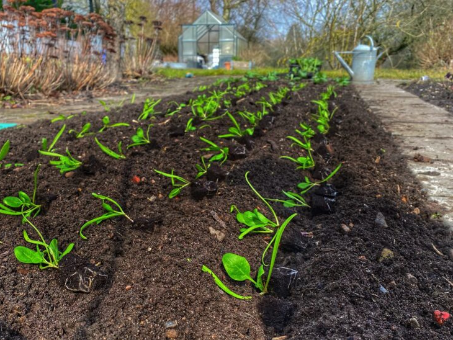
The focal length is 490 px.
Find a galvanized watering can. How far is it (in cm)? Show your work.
Pixel: (362, 61)
Edges: (352, 81), (372, 37)
Span in pixels = √((372 - 352)² + (81 - 37)²) = 48 px
Real span ≈ 42.8 cm
Distance from the camera = focal length · real span / span in pixels = 490 · 42.8 / 48 = 436.9 cm
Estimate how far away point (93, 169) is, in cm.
159.0
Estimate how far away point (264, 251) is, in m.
1.363
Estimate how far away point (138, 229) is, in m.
1.405
